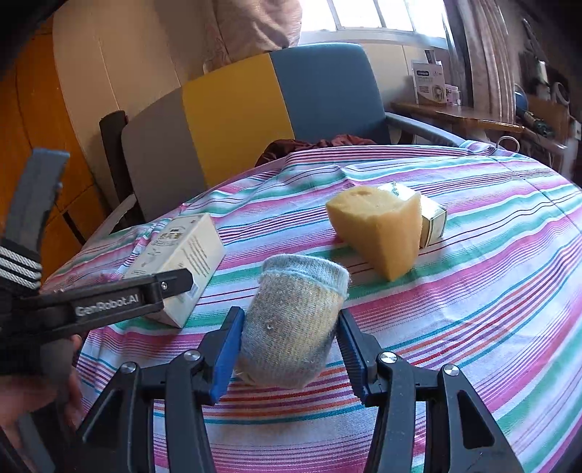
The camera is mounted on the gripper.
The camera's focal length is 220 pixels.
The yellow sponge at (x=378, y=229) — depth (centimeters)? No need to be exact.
The distance between the lens and the yellow sponge at (x=378, y=229) is 13 cm.
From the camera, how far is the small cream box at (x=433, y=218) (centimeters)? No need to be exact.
In this image, the depth of the small cream box at (x=433, y=218) is roughly 15 cm.
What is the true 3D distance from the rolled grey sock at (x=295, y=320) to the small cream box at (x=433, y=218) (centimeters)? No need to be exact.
The straight-line distance between the rolled grey sock at (x=295, y=320) and the small cream box at (x=433, y=218) is 14 cm.
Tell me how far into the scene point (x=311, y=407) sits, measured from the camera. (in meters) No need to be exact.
Point (x=311, y=407) has a depth from the camera of 0.10 m.
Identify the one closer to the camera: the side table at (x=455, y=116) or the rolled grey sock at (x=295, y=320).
Comparing the side table at (x=455, y=116) with the rolled grey sock at (x=295, y=320), the nearer to the camera is the rolled grey sock.
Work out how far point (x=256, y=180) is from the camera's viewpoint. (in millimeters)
Along the camera's viewing axis, point (x=256, y=180) is 352 mm out.
